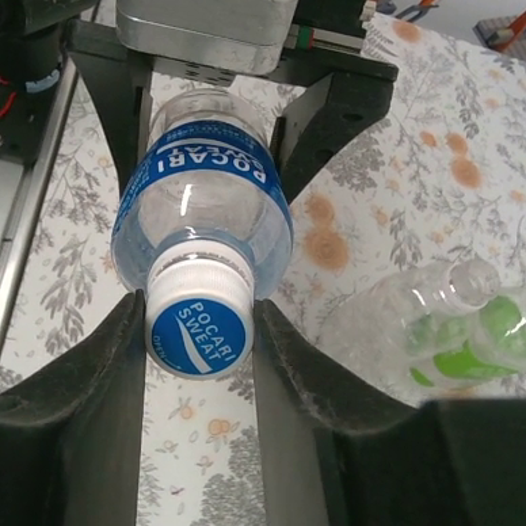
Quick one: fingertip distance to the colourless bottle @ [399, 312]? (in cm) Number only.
24.6
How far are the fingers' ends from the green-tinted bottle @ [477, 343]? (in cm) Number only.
29.3
